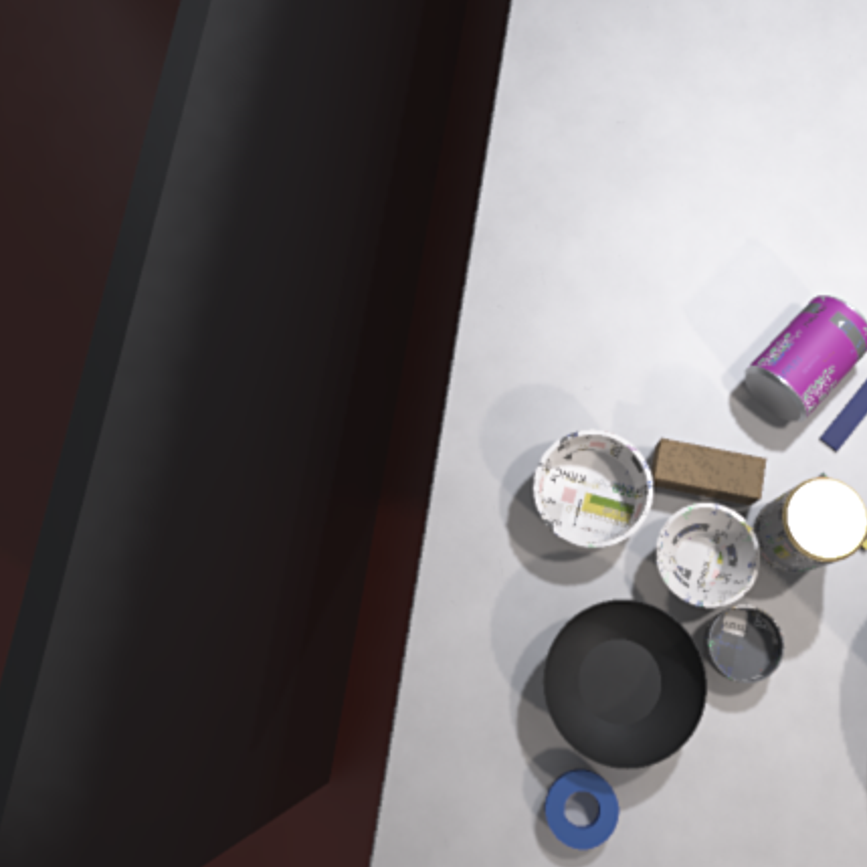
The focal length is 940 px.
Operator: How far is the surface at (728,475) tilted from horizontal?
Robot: about 0°
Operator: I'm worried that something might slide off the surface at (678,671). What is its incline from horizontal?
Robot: about 42°
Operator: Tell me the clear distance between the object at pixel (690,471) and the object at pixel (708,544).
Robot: about 1.8 cm
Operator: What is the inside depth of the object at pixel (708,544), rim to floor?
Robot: about 4.3 cm
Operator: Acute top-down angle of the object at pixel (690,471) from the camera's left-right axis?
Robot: about 13°
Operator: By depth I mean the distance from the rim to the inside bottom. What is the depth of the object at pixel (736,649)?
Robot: about 2.7 cm
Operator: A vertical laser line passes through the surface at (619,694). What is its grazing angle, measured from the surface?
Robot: about 90°
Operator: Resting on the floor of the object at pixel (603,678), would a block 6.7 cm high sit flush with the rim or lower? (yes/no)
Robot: no
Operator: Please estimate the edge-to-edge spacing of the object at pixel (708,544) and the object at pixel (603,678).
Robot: about 1.8 cm
